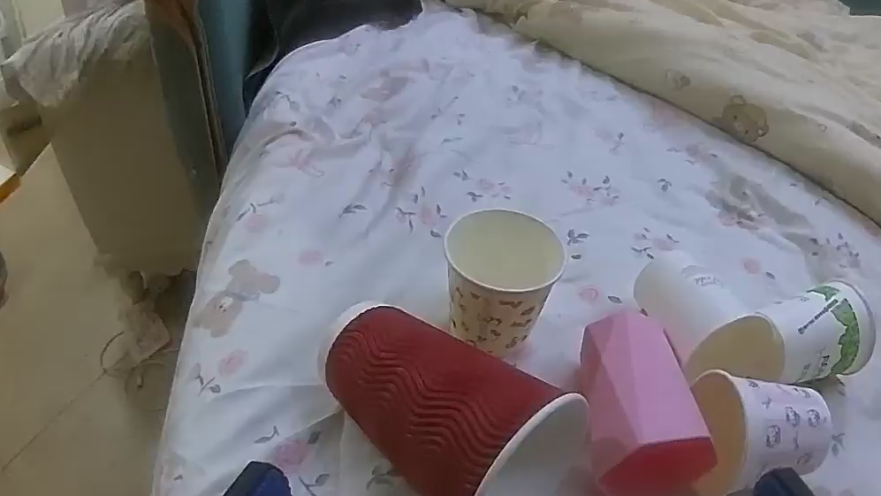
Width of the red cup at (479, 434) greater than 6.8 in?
no
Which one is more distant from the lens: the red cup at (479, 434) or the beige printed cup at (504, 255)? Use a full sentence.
Of the red cup at (479, 434) and the beige printed cup at (504, 255), the one with the larger depth is the beige printed cup.
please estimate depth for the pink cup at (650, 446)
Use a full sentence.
The distance from the camera to the pink cup at (650, 446) is 9.7 in.
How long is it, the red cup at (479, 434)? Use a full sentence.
The span of the red cup at (479, 434) along its longest direction is 5.4 in.
